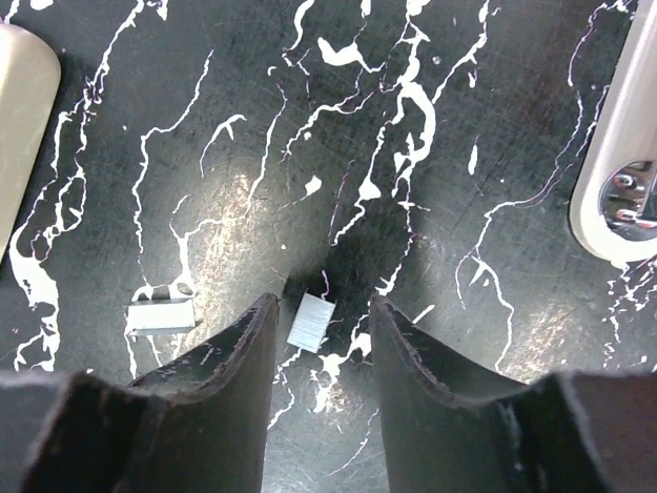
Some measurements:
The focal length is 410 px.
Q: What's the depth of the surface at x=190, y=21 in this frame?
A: about 151 mm
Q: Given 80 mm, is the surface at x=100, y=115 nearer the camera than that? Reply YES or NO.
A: NO
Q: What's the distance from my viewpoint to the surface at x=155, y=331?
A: about 168 mm
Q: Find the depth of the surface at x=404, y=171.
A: about 153 mm
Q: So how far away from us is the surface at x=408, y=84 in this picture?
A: about 149 mm
